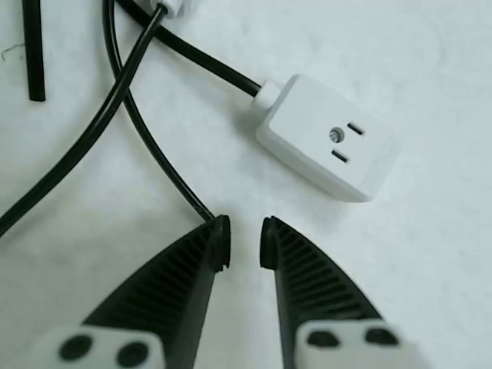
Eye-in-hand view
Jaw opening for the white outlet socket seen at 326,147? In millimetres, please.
It measures about 38 millimetres.

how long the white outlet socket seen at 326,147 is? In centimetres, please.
5.6 centimetres.

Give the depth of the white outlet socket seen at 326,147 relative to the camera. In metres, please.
It's about 0.145 metres away.

